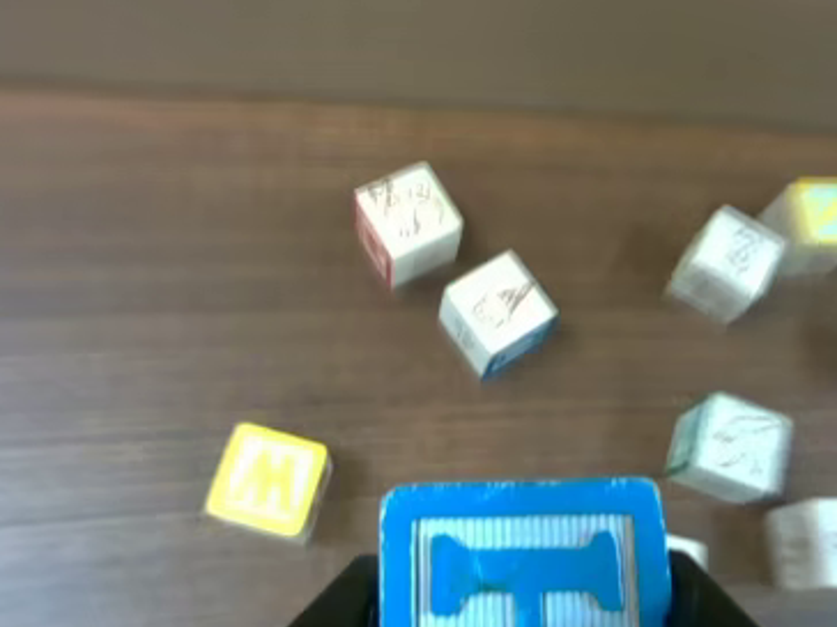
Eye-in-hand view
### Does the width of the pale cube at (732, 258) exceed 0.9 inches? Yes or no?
yes

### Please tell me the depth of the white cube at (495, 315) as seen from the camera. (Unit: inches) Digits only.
10.6

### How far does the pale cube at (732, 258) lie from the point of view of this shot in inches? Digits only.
11.6

